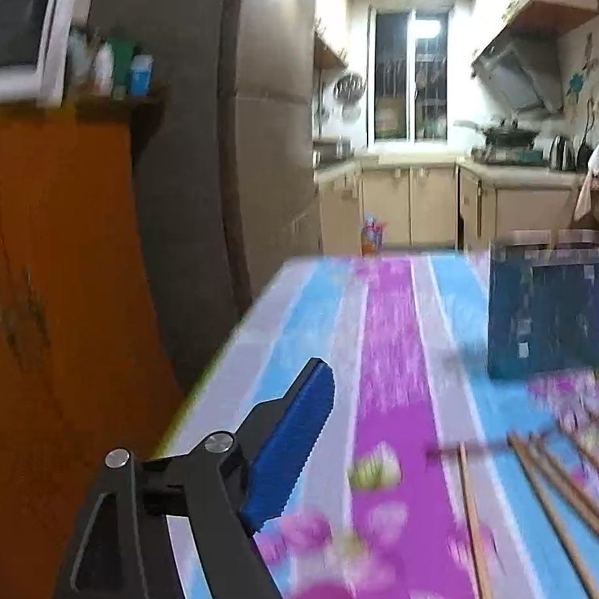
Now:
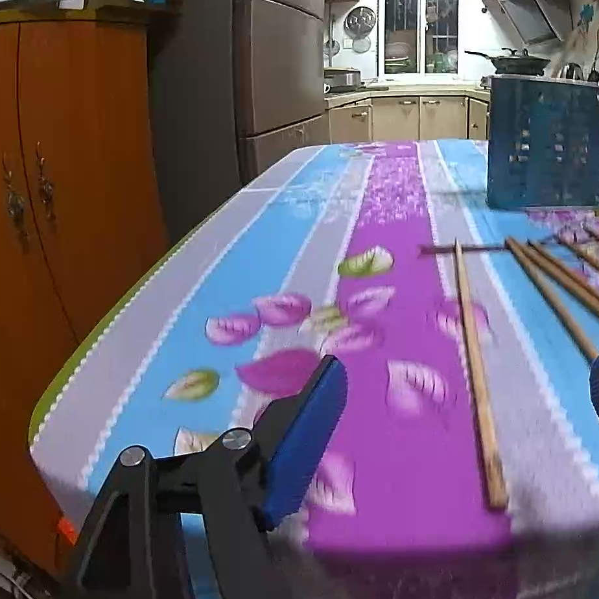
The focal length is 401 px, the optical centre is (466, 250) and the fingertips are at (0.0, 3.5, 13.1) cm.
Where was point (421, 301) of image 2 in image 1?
[433, 521]
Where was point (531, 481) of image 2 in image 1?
out of view
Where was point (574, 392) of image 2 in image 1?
out of view
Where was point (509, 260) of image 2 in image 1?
[512, 464]
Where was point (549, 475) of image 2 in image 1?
out of view
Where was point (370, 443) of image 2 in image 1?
out of view
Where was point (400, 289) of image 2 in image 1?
[412, 507]
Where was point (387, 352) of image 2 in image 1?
[408, 584]
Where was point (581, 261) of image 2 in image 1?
[580, 457]
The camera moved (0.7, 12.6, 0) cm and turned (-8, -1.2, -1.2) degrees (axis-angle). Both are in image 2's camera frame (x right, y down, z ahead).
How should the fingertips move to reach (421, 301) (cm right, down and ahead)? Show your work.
Match in image 1: (433, 521)
Lens distortion: too large to triangulate
Depth ≈ 25.7 cm
Right of the camera = (x - centre x) * depth / focal length = (421 - 466) * 25.7 / 401 = -2.9 cm
Down from the camera = (y - centre y) * depth / focal length = (301 - 250) * 25.7 / 401 = 3.3 cm
From the fingertips = (right, down, depth) - fingertips = (-2.9, 3.3, 25.7) - (0.0, 3.5, 13.1) = (-2.9, -0.2, 12.6) cm
Between the fingers? no
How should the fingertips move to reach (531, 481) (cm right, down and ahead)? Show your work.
Match in image 1: out of view, so can't triangulate
Depth ≈ 13.8 cm
Right of the camera ≈ 2.6 cm
Down from the camera ≈ 9.1 cm
From the fingertips = (right, down, depth) - fingertips = (2.6, 9.1, 13.8) - (0.0, 3.5, 13.1) = (2.6, 5.6, 0.7) cm
Between the fingers? no
